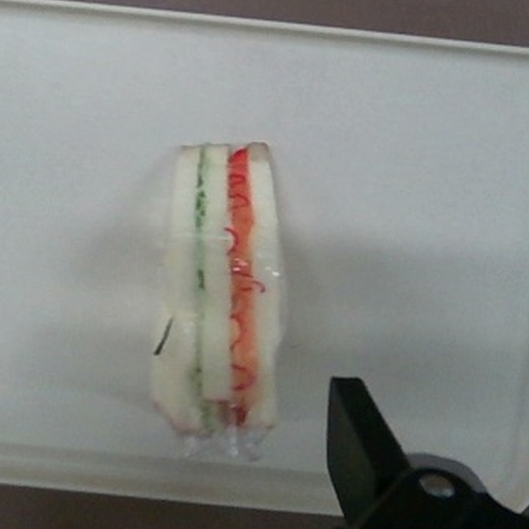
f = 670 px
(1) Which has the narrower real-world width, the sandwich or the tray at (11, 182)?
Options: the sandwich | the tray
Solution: the sandwich
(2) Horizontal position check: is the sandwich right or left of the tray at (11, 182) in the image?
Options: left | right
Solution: right
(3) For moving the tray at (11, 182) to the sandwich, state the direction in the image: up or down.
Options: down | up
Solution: down
